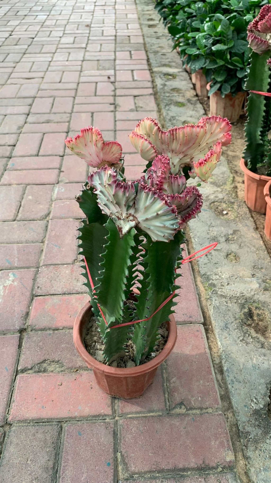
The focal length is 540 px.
How long is the clay pot with plant located at (137,246) from one end to the other?
[A] 74.8 cm [B] 35.7 cm
Answer: [B]
Would a 40 cm slot accommodate the terracotta plastic nursery pot located at (119,374) widthwise?
[A] No [B] Yes
Answer: [B]
What's the actual width across the green cactus branch located at (155,293)?
[A] 5.1 cm [B] 9.0 cm [C] 16.0 cm
Answer: [A]
